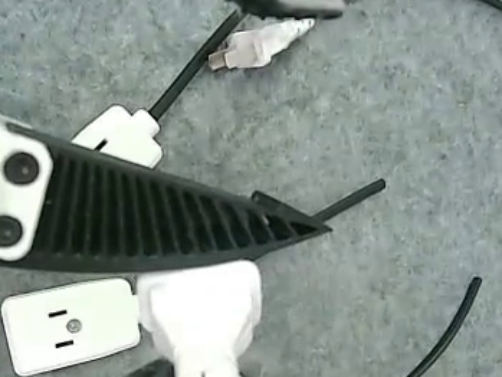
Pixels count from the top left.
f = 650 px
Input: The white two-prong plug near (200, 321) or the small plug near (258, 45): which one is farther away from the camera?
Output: The small plug, by depth.
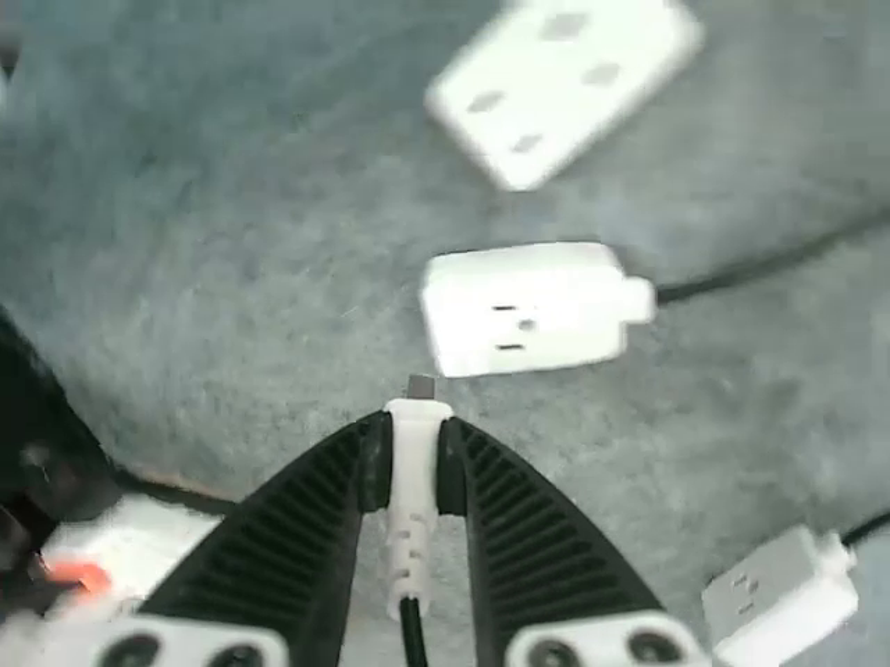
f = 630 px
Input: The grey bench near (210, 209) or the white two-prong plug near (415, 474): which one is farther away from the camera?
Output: The grey bench, by depth.
